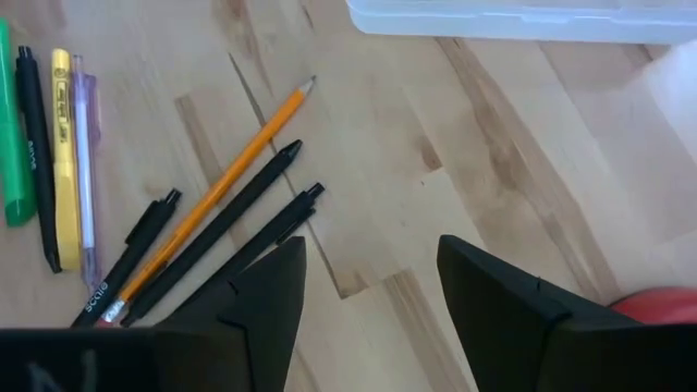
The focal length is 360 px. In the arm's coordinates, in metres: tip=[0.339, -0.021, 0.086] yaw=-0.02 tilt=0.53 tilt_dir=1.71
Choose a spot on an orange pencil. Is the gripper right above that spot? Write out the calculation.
Orange pencil: pixel (235, 179)
Going straight down, the gripper lands at: (381, 255)
Error right in the image ~ -0.088 m
Error up in the image ~ 0.046 m
Image right, in the arm's axes = (cos(yaw), sin(yaw)) = (cos(-0.02), sin(-0.02)) = (1.000, -0.020)
Image up, in the arm's axes = (-sin(yaw), cos(yaw)) = (0.020, 1.000)
Move = error right * image right + error up * image up = -0.088 * (1.000, -0.020) + 0.046 * (0.020, 1.000) = (-0.087, 0.048) m
New position = tip + move = (0.339, -0.021) + (-0.087, 0.048) = (0.252, 0.027) m
Distance to move = sqrt((-0.087)**2 + 0.048**2) = 0.099 m
Lined up (within 0.02 m)? 0.099 >= 0.02, so no
